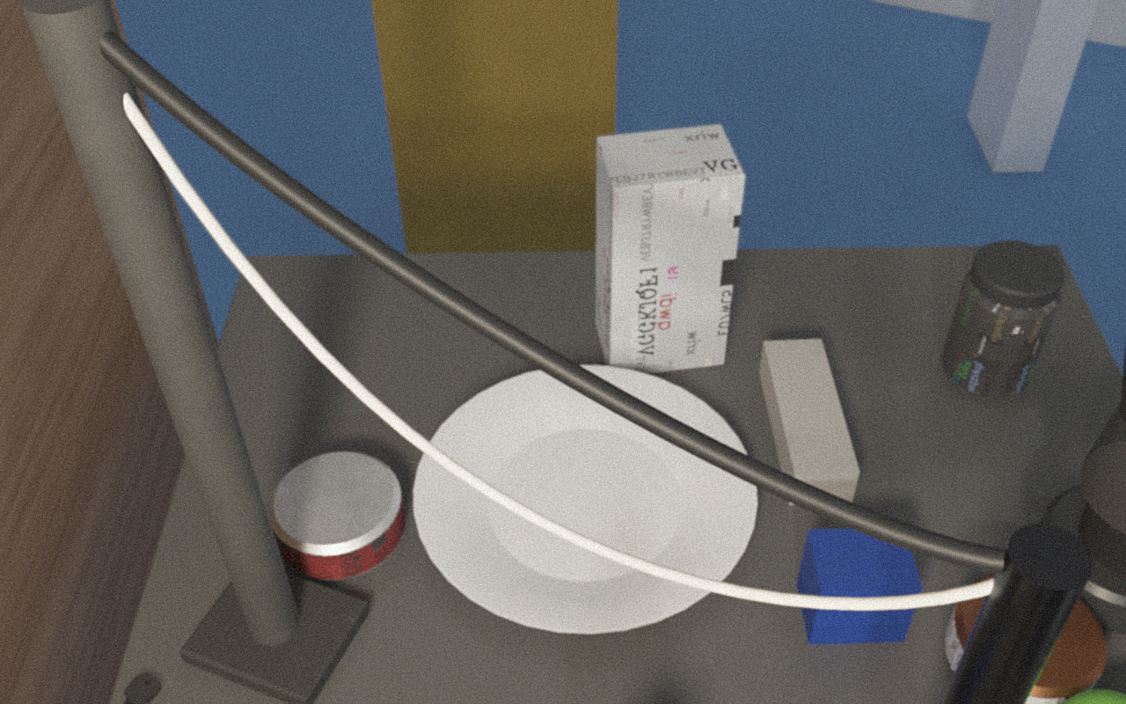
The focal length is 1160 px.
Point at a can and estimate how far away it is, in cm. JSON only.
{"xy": [337, 515], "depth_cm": 74.0}
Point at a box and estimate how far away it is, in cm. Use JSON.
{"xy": [666, 246], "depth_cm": 79.3}
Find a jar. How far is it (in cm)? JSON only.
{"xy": [1003, 318], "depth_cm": 79.6}
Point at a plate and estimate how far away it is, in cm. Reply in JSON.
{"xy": [585, 495], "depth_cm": 78.8}
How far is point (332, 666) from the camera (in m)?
0.694
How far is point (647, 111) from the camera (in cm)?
285.9
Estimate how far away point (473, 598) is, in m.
0.710
